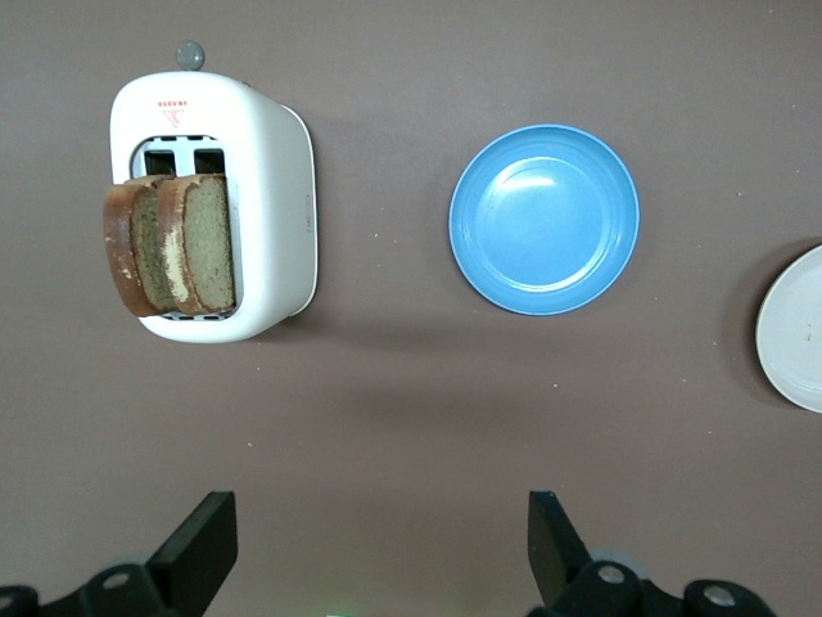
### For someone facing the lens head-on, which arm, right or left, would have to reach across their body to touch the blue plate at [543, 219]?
right

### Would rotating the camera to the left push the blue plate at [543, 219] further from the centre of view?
yes

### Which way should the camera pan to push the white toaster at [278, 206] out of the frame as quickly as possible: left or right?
right

